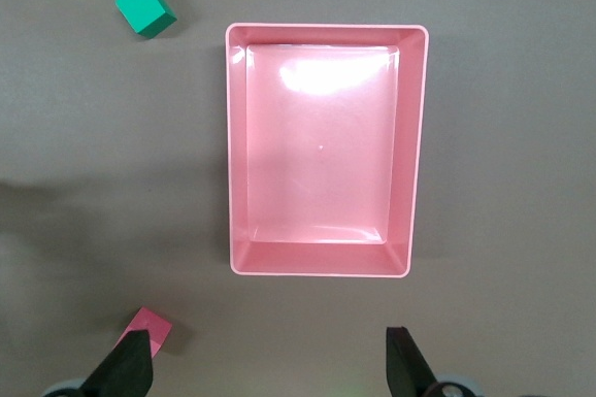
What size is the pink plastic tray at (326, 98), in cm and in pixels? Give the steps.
True span ≈ 32.0 cm
Edges: (323, 274), (327, 25)
Span in the image = √((327 - 323)² + (274 - 25)²) = 249 px
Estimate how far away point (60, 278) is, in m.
0.66
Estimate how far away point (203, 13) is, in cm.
55.7
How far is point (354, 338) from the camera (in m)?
0.67
